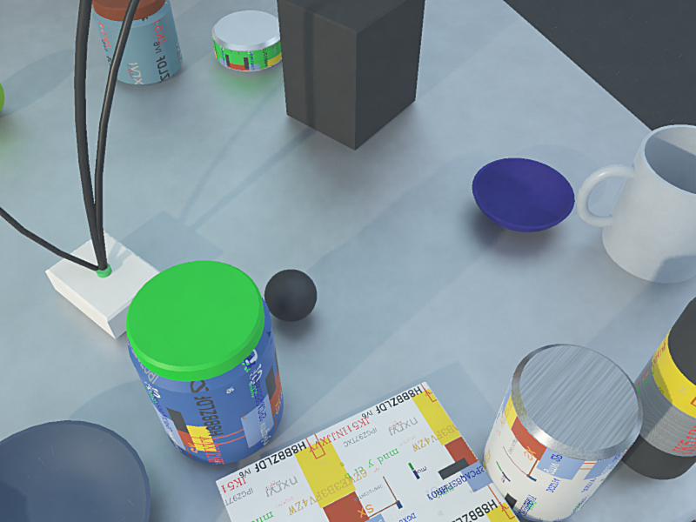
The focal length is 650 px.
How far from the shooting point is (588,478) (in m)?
0.37

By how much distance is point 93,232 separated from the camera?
0.50m

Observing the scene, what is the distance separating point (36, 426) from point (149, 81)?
43.2 cm

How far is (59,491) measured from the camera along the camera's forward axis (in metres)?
0.44

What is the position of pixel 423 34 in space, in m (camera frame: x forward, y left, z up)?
(0.814, -0.095, 0.285)

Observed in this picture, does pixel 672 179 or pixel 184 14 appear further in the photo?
pixel 184 14

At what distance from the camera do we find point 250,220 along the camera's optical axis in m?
0.61

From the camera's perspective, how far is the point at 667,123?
79.63 inches

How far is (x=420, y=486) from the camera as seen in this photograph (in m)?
0.43

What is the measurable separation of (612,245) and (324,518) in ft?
1.13

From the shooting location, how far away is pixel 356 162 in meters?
0.66

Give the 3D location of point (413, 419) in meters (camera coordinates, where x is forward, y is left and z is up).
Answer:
(0.459, -0.047, -0.113)

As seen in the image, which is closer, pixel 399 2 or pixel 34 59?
pixel 399 2

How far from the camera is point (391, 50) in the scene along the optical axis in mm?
627

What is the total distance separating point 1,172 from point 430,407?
1.597ft

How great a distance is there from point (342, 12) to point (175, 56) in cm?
24.6

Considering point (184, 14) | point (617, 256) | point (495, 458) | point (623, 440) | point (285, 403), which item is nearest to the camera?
point (623, 440)
